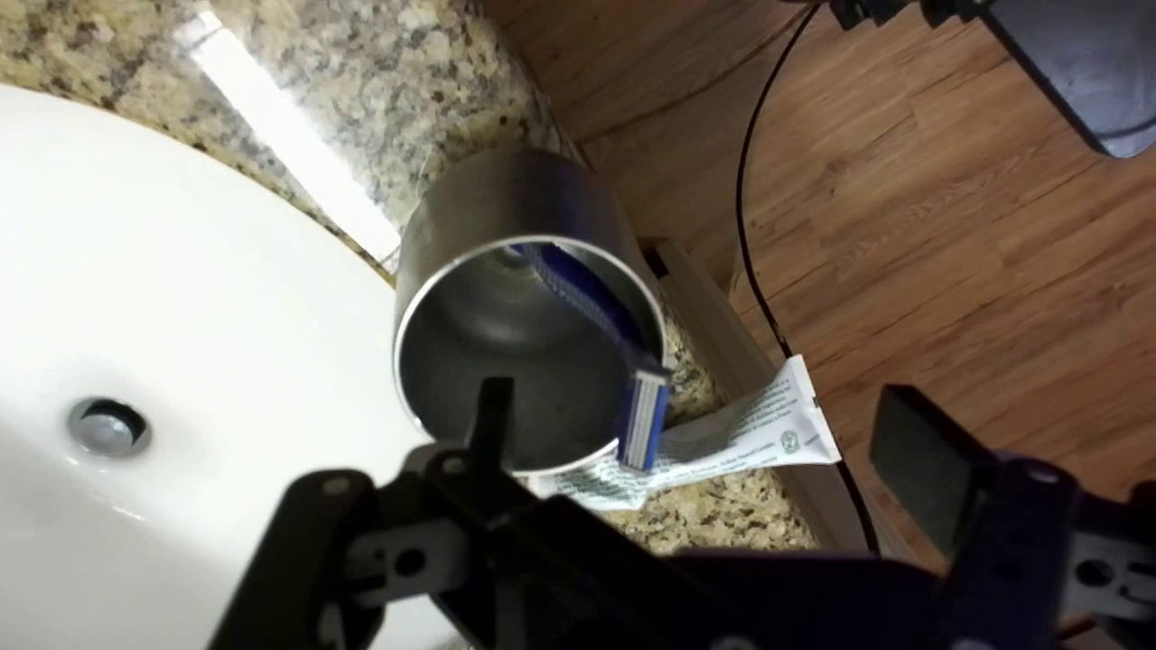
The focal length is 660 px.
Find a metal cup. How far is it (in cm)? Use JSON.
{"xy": [483, 326], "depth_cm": 26.7}
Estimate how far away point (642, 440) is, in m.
0.177
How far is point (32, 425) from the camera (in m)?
0.465
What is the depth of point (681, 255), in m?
1.237
